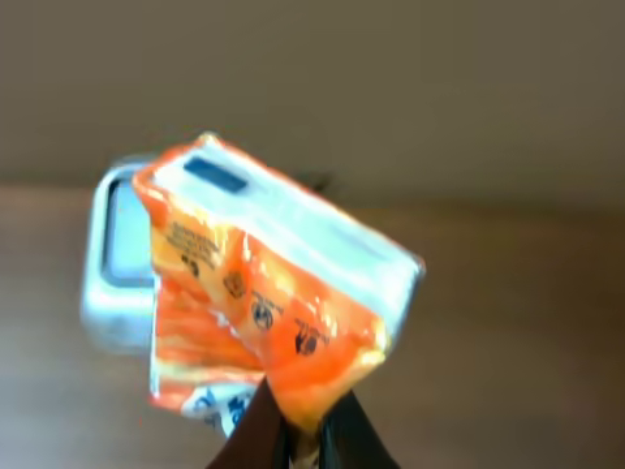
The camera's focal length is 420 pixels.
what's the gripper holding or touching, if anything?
It's holding a crinkled orange and white plastic packet by its lower end.
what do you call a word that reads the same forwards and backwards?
It's called a palindrome.
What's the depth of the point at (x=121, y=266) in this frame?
About 29.1 centimeters
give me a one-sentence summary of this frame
A dark gripper holds a crinkled orange and white plastic packet above a brown surface, with a blurry silver-rimmed object behind it.
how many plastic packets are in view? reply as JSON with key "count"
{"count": 1}
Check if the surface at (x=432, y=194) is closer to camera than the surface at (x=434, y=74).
No
